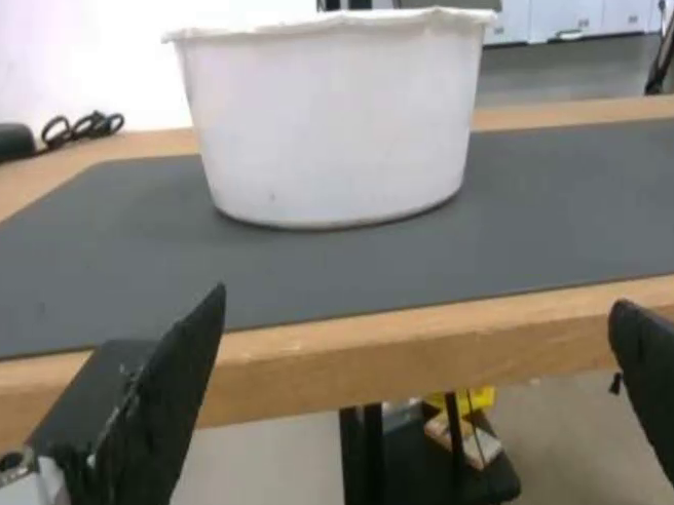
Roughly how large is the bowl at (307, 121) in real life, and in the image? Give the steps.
True size ≈ 19.2 cm
Edges: (194, 131), (473, 107)
Size in the image = √((473 − 194)² + (131 − 107)²) = 280 px
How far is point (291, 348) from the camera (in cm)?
22.4
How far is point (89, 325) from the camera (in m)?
0.24
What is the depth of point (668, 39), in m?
2.03
